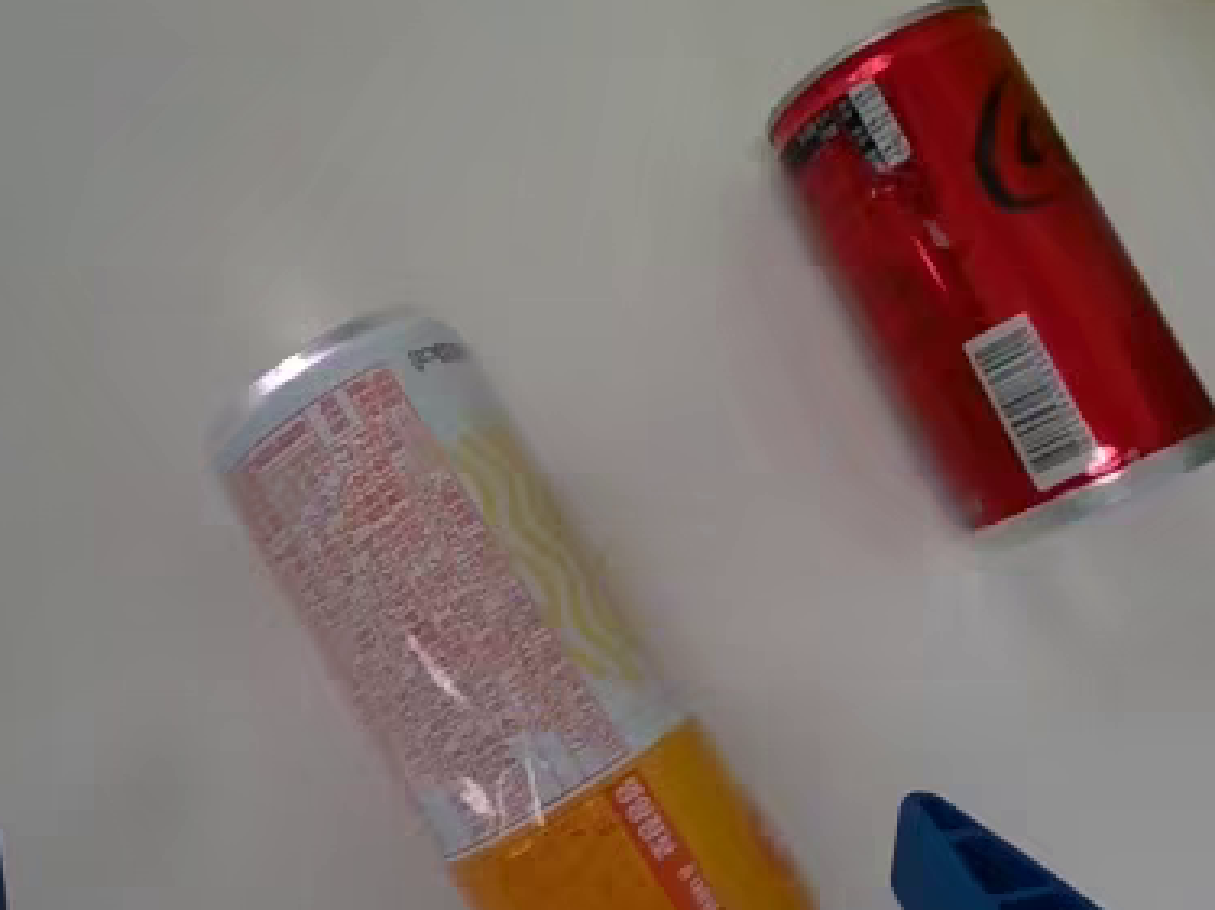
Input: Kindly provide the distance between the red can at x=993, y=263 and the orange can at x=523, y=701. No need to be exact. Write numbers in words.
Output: One hundred twenty-seven millimetres
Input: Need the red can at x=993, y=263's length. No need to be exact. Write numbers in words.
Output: One hundred one millimetres
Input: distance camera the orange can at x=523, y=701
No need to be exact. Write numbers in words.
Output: Two hundred four millimetres
